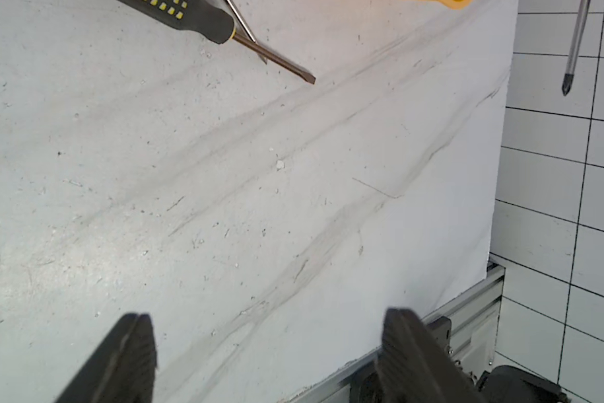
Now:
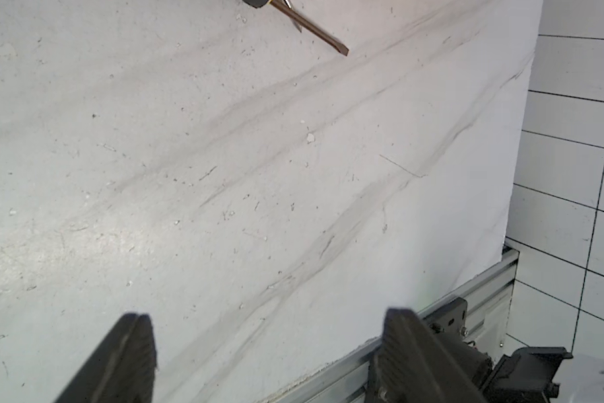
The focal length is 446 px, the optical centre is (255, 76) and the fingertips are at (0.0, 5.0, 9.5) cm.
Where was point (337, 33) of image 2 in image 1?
[303, 63]
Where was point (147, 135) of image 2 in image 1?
[113, 169]
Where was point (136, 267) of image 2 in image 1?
[105, 298]
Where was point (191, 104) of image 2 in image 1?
[157, 137]
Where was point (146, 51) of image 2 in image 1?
[111, 89]
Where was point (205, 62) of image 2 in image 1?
[170, 97]
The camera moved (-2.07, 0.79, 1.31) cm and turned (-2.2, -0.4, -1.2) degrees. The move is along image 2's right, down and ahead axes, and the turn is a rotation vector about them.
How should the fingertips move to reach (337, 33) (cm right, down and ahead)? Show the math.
Match in image 1: (303, 63)
Lens distortion: small
With the camera's turn undone = (303, 63) rotated by (2.2, 0.4, 1.2) degrees = (307, 47)
Parallax in x = 307 - 337 = -30 px
Pixels from centre = 307 - 255 = 52 px
Depth = (focal length * move right - pixels from centre * move ahead) / parallax = (446 * (-2.07) - 52 * 1.31) / (-30) = (-923.22 - 68.12) / (-30) = -991.34 / (-30) = 33.0 cm
Right of the camera ≈ 6.1 cm
Down from the camera ≈ -3.0 cm
Offset = (right, down, depth) - fingertips = (6.1, -3.0, 33.0) - (0.0, 5.0, 9.5) = (6.1, -8.0, 23.5) cm
Would the fingertips close on that exact spot? no
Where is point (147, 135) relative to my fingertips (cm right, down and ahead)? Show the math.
Match in image 1: (113, 169)
Lens distortion: small
With the camera's turn undone = (113, 169) rotated by (2.2, 0.4, 1.2) degrees = (116, 148)
Parallax in x = 116 - 147 = -31 px
Pixels from centre = 116 - 255 = -139 px
Depth = (focal length * move right - pixels from centre * move ahead) / parallax = (446 * (-2.07) - (-139) * 1.31) / (-31) = (-923.22 - (-182.09)) / (-31) = -741.13 / (-31) = 23.9 cm
Right of the camera ≈ -5.8 cm
Down from the camera ≈ 3.0 cm
Offset = (right, down, depth) - fingertips = (-5.8, 3.0, 23.9) - (0.0, 5.0, 9.5) = (-5.8, -2.0, 14.4) cm
Would the fingertips close on that exact spot? no
